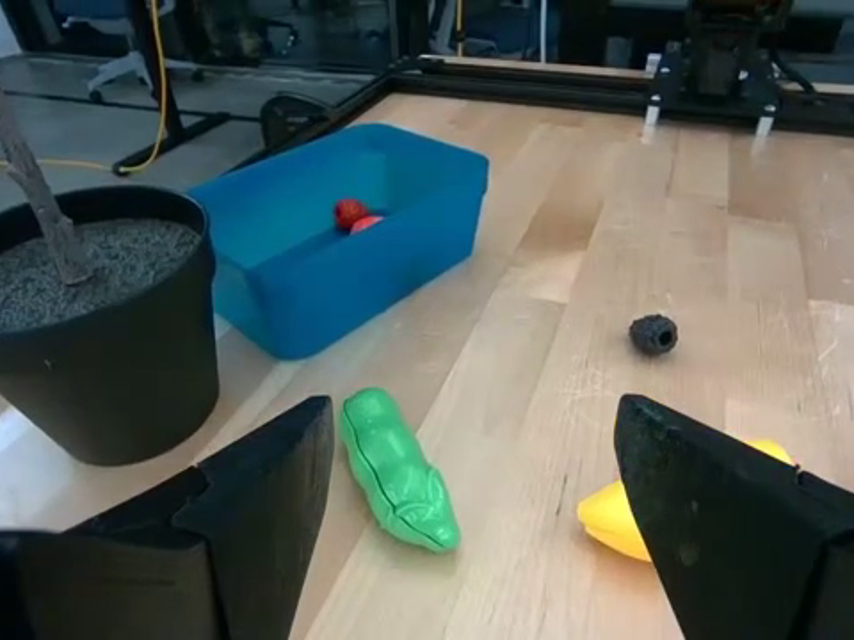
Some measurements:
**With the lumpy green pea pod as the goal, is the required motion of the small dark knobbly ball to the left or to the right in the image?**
left

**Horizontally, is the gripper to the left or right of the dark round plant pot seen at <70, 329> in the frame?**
right

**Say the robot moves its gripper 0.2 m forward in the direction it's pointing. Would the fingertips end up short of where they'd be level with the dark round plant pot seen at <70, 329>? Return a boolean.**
false

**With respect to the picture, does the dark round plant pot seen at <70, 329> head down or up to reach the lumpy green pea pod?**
down

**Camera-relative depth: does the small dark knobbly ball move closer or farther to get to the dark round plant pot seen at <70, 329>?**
closer

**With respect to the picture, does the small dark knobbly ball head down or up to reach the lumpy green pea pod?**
down

